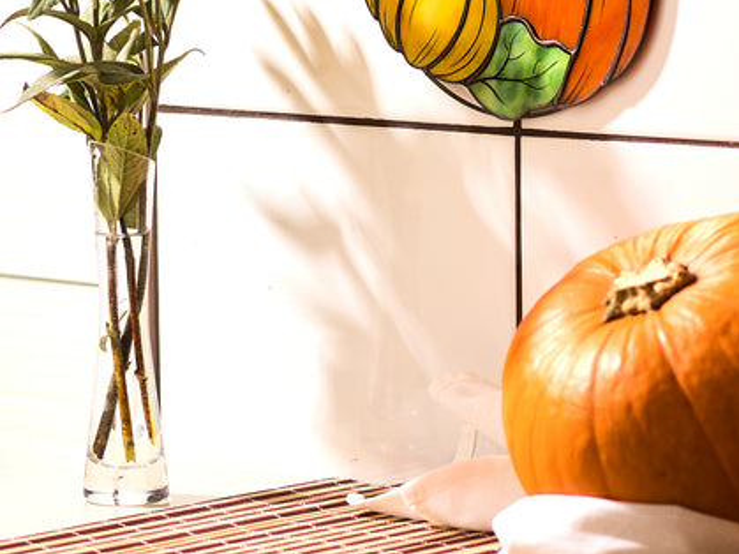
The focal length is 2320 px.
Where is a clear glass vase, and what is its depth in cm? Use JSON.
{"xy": [124, 337], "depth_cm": 138.0}
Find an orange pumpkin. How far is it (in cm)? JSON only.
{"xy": [708, 374], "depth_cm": 118.0}
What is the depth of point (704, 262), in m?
1.229
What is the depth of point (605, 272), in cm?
126.6
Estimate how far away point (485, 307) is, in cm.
139.7
